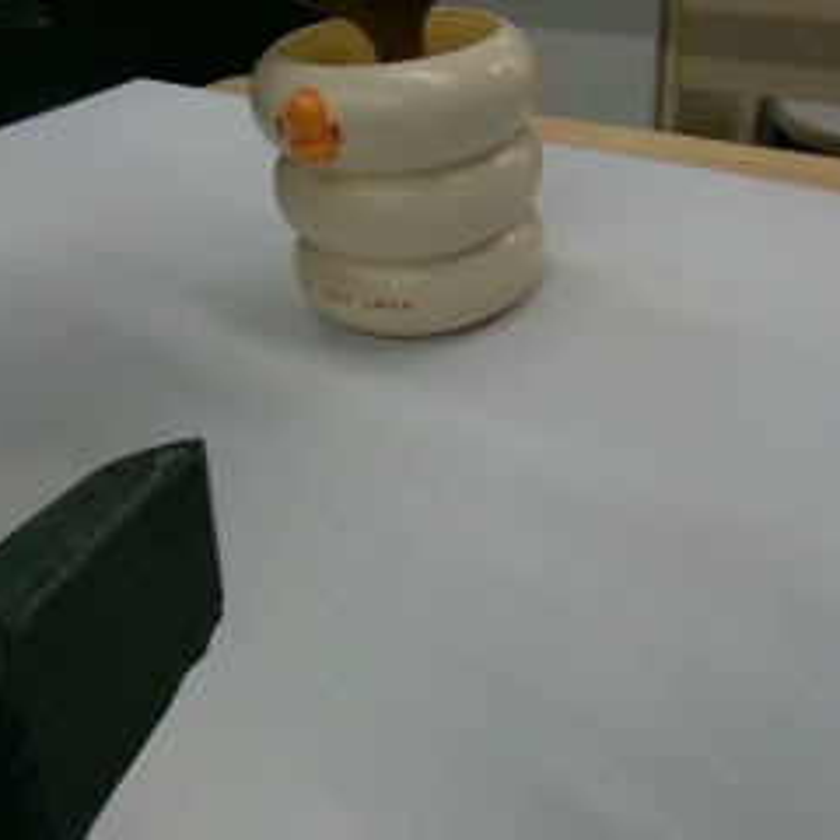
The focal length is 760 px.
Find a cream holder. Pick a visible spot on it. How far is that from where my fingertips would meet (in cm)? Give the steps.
Where the fingertips would meet: at (559, 464), depth ≈ 11.2 cm
Cream holder: at (411, 162), depth ≈ 24.7 cm
Ahead = object depth - fingertip depth = 24.7 - 11.2 = 13.5 cm
Right of the fingertips ≈ -3.7 cm
Down from the fingertips ≈ -9.0 cm
Distance = √(ahead² + right² + down²) = √(13.5² + (-3.7)² + (-9.0)²) = 16.6 cm
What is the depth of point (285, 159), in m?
0.27
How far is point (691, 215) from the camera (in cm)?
36.2
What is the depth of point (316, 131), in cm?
23.6
